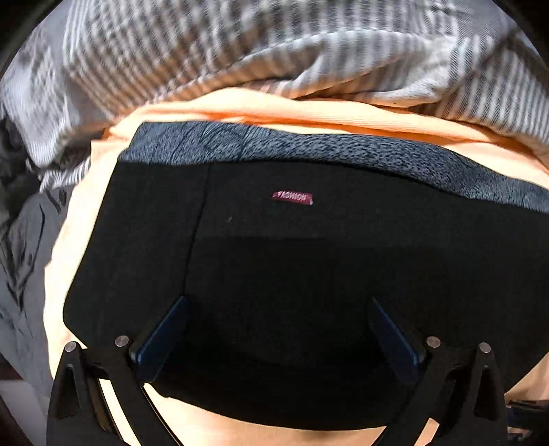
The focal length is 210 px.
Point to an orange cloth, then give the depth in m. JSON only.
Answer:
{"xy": [309, 110], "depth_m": 0.141}

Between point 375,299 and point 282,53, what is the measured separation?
0.572 feet

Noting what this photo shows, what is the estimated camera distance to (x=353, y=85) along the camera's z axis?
13.3cm

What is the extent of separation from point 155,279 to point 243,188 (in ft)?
0.29

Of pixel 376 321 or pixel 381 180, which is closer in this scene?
pixel 376 321

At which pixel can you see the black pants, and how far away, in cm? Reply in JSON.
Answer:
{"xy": [309, 258], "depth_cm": 12.3}

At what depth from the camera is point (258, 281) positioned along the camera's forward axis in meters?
0.12

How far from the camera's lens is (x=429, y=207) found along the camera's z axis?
4.84 inches

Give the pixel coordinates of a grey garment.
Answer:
(19, 275)

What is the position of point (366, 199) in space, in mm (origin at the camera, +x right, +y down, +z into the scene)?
(60, -16, 130)

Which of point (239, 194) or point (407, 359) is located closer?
point (407, 359)

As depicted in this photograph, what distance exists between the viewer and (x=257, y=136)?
0.481ft

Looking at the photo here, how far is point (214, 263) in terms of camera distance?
129 mm

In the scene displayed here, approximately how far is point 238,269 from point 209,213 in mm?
43

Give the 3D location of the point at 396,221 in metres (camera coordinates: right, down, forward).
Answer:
(0.080, -0.002, 0.124)

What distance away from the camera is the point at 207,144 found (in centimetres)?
14.9

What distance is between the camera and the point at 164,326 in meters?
0.09

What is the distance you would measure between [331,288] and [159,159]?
16.1cm

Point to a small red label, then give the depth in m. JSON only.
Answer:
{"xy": [292, 197], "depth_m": 0.135}

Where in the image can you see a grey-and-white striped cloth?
[240, 44]

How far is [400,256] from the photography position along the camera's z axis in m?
0.12

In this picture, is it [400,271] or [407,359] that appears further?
[400,271]
